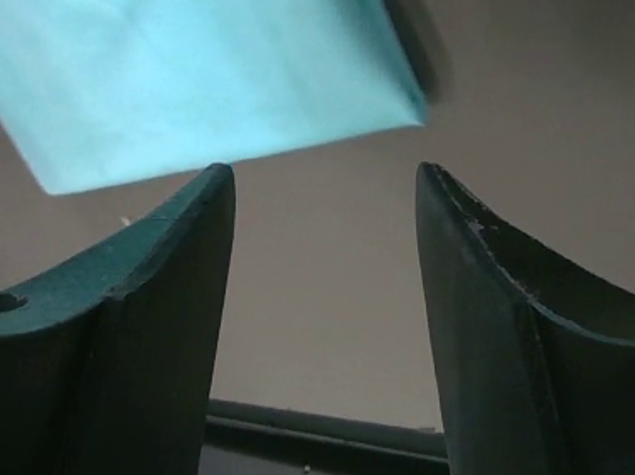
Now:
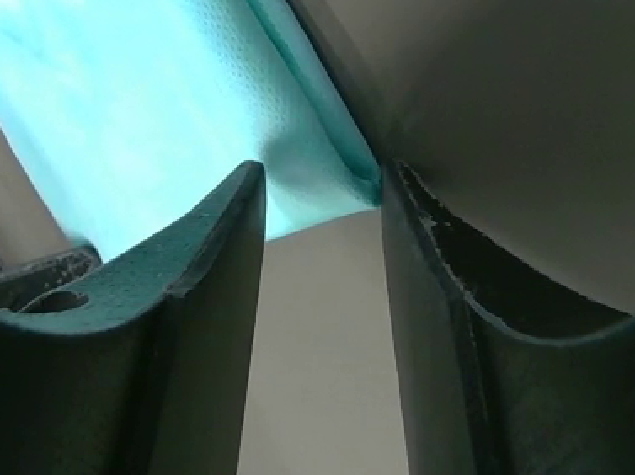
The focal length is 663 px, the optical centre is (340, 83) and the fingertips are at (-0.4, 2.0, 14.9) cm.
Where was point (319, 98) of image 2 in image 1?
[381, 29]
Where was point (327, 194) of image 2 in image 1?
[366, 109]
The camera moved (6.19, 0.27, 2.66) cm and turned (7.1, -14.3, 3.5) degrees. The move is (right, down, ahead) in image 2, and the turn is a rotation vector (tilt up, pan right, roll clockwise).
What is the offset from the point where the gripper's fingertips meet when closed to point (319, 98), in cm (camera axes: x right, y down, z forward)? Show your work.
Match in image 1: (381, 29)
Lens distortion: small
Corrected for the turn = (381, 29) rotated by (-7.1, 14.3, -3.5) degrees = (552, 103)
Parallax in x = 552 - 319 = 233 px
Pixels from centre = 552 - 340 = 212 px
Depth = (focal length × move right - pixels from centre × move ahead) / parallax = (663 × 6.19 - 212 × 2.66) / 233 = (4103.97 - 563.92) / 233 = 3540.05 / 233 = 15.2 cm
Right of the camera = (x - centre x) × depth / focal length = (319 - 340) × 15.2 / 663 = -0.5 cm
Down from the camera = (y - centre y) × depth / focal length = (98 - 83) × 15.2 / 663 = 0.3 cm
Offset = (right, down, depth) - fingertips = (-0.5, 0.3, 15.2) - (-0.4, 2.0, 14.9) = (-0.1, -1.7, 0.3) cm
Between the fingers? maybe
